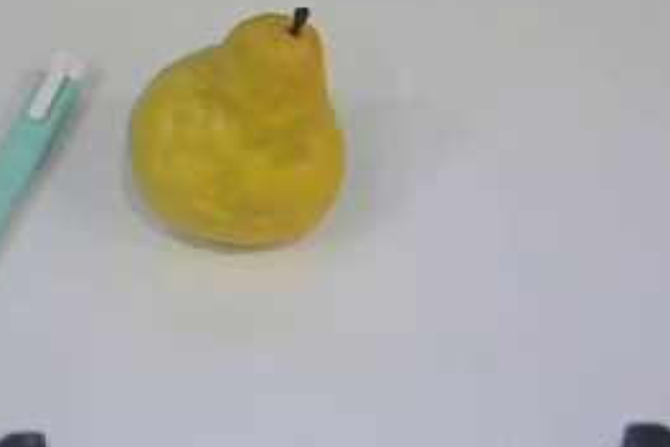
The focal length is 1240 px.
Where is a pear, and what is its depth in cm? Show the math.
Location: (237, 135)
Opposite edges: (133, 158), (334, 116)
Span in pixels = sqrt((334 - 133)^2 + (158 - 116)^2) = 205 px
Real span: about 6.8 cm
Distance from the camera = focal length * real span / span in pixels = 1240 * 6.8 / 205 = 41.1 cm
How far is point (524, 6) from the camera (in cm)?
53.2
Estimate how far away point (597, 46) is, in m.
0.520
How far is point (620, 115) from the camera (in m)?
0.497
